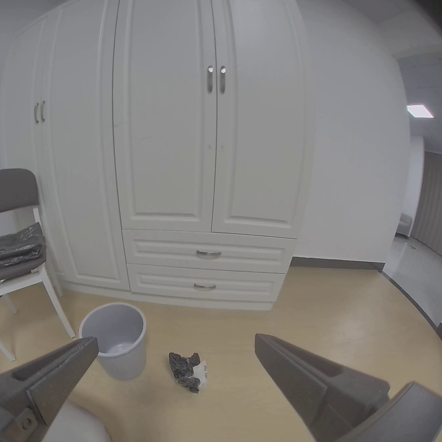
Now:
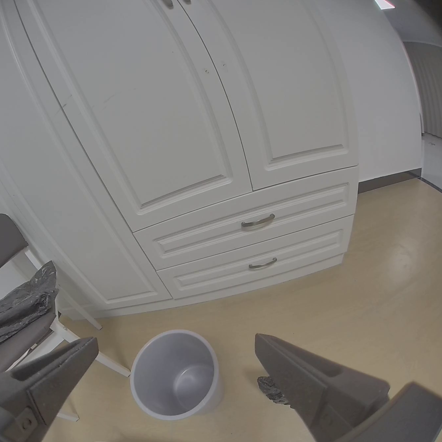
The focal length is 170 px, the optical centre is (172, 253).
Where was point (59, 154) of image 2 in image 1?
[96, 154]
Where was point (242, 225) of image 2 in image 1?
[197, 252]
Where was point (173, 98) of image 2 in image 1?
[182, 155]
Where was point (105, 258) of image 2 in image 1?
[93, 239]
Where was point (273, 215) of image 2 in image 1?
[220, 253]
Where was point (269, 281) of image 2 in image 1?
[207, 304]
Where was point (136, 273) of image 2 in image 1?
[111, 260]
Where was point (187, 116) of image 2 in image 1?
[186, 170]
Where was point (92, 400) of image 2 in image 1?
[34, 348]
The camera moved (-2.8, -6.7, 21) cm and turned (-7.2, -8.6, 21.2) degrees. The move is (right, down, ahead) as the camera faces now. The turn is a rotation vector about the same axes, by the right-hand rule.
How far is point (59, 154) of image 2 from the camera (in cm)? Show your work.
In image 1: (96, 154)
Lens distortion: too large to triangulate
Depth ≈ 40.9 cm
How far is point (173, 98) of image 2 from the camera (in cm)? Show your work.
In image 1: (182, 155)
Lens distortion: too large to triangulate
Depth ≈ 32.1 cm
